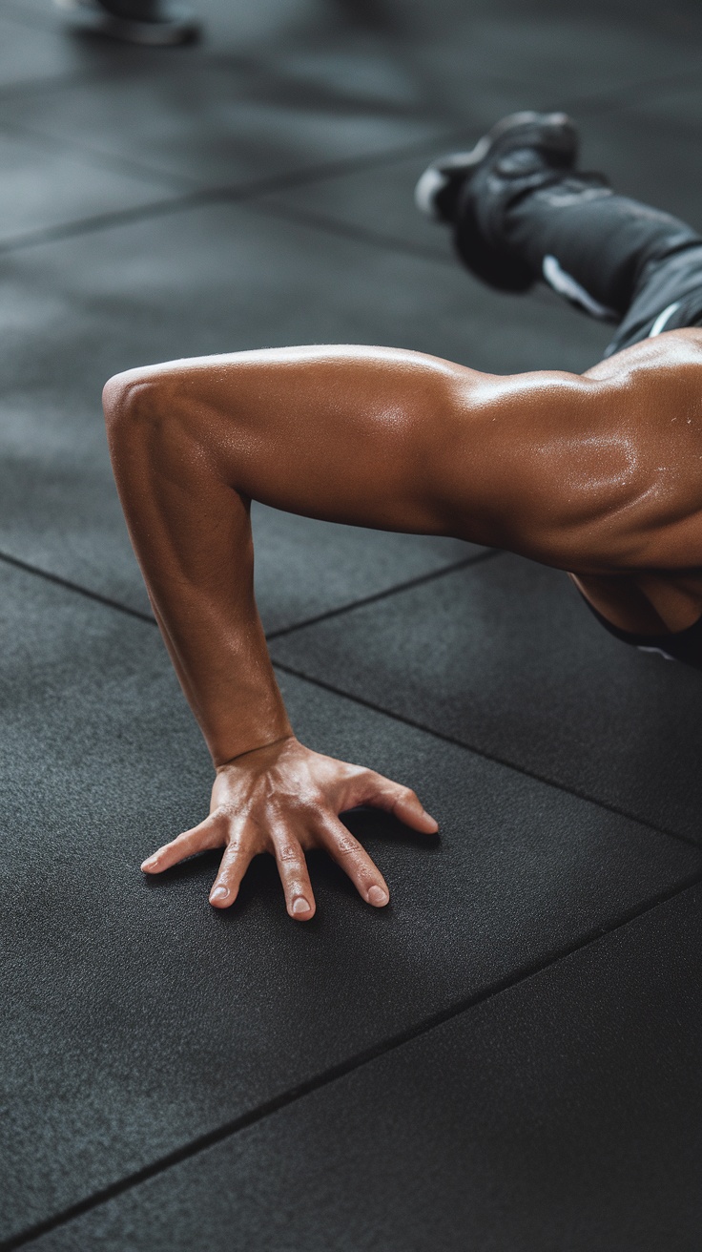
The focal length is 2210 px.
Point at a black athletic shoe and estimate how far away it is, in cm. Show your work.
Position in the image: (506, 164)
Edge pixels: (458, 251), (541, 113)
Size in the image = sqrt((541 - 458)^2 + (251 - 113)^2) = 161 px
Actual size: about 19.0 cm
Depth = focal length * actual size / size in the image = 2210 * 19.0 / 161 = 260.8 cm
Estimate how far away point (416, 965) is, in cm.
168.3
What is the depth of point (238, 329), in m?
2.874
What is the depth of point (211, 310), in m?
2.959
